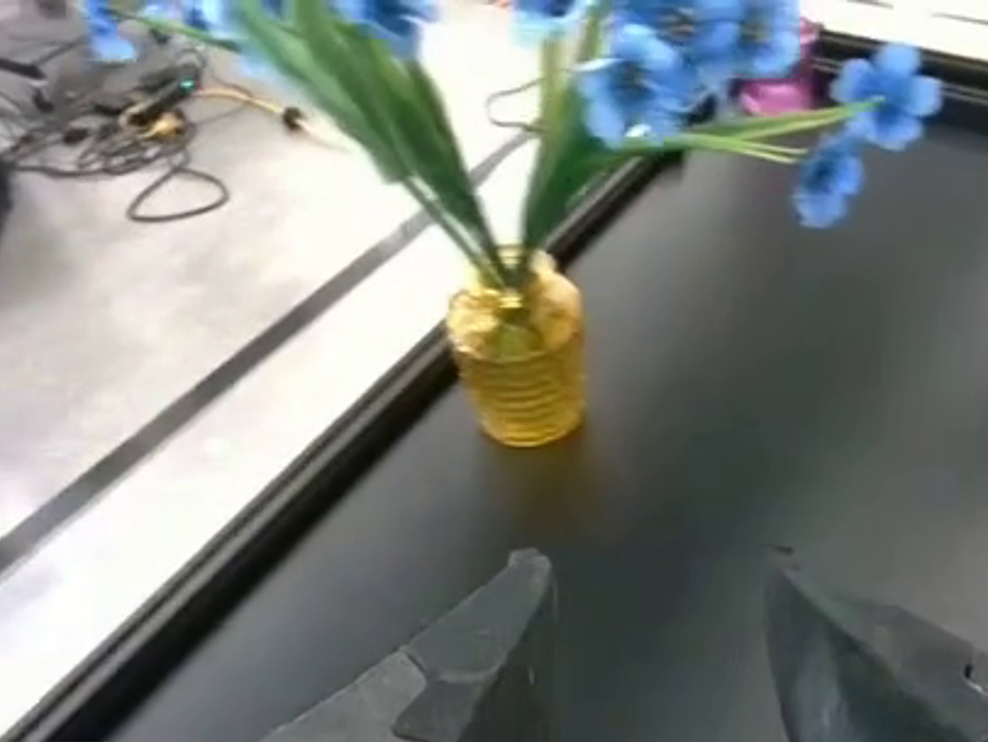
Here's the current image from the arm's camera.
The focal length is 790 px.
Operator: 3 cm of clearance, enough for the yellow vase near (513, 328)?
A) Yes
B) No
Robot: B
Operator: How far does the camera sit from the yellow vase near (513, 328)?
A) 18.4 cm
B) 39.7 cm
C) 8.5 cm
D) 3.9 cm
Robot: B
